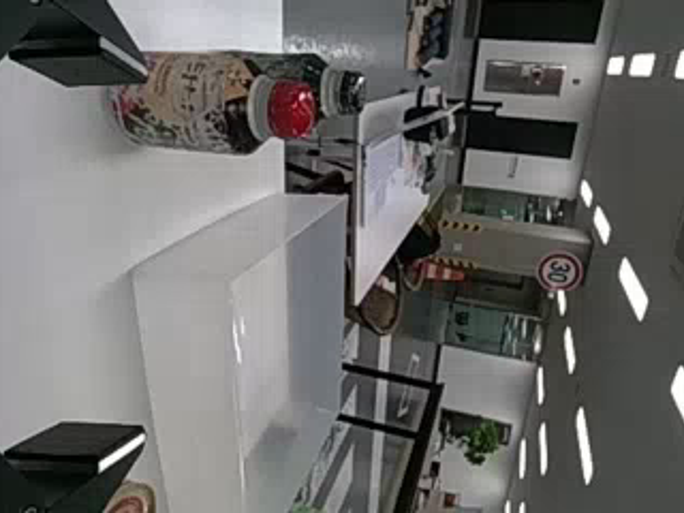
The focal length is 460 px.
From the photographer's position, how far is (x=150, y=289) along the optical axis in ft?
1.20

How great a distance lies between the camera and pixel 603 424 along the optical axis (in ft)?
18.25

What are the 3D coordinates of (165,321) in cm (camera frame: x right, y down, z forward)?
(-13.7, 5.1, 36.8)

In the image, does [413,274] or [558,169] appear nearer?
[413,274]

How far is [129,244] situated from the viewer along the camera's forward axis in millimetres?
363

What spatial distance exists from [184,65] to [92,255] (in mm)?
146

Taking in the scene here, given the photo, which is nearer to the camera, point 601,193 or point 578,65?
point 601,193

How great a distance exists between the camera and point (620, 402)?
508.5cm

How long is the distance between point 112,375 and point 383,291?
1.62 m

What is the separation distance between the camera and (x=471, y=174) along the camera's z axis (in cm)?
1075.3

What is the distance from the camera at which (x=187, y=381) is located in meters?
0.38

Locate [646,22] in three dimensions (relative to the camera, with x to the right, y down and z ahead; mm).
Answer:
(4499, -3469, 6494)

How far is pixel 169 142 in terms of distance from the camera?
12.56 inches

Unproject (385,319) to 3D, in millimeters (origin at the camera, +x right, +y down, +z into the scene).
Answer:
(178, 253, 1852)

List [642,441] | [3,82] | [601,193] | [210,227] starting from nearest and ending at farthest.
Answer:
[3,82]
[210,227]
[642,441]
[601,193]

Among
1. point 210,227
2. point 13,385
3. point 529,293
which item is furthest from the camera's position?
point 529,293

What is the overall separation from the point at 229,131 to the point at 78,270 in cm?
14.2

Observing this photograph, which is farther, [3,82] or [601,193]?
[601,193]

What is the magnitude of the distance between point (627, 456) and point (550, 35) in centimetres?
809.0

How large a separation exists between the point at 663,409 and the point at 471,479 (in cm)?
805.3

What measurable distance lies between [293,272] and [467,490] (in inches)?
474.64

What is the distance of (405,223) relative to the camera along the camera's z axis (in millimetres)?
1904

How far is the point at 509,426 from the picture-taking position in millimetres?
11271
